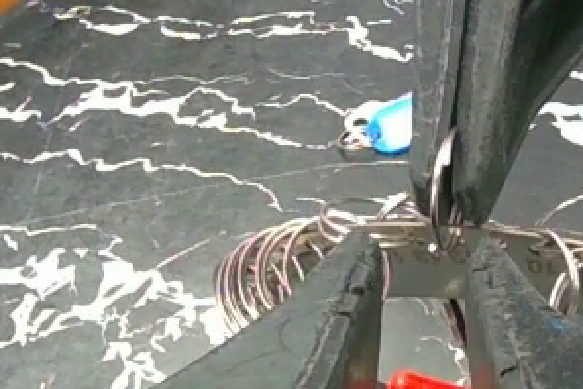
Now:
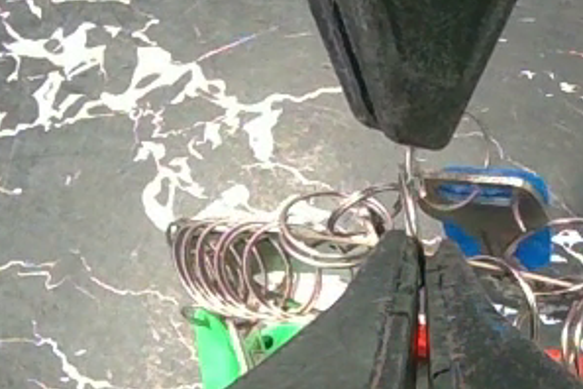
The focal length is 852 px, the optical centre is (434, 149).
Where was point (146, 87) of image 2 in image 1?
[112, 296]
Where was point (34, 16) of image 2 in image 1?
[10, 249]
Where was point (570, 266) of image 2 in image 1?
out of view
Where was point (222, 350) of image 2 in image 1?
out of view
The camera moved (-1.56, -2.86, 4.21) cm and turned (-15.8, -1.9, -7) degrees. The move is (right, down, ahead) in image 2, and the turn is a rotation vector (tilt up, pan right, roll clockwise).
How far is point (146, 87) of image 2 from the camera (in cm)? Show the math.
Match in image 1: (112, 296)
Lens distortion: small
Without the rotation = (112, 296) rotated by (15.8, 1.9, 7) degrees = (144, 21)
Shift in y = 21 - 87 = -66 px
Pixels from centre = 21 - 149 = -128 px
Depth = (focal length × move down - pixels from centre × move ahead) / shift = (852 × (-2.86) - (-128) × 4.21) / (-66) = (-2436.72 - (-538.88)) / (-66) = -1897.84 / (-66) = 28.8 cm
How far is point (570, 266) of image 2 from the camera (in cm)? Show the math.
Match in image 1: out of view, so can't triangulate
Depth ≈ 24.7 cm
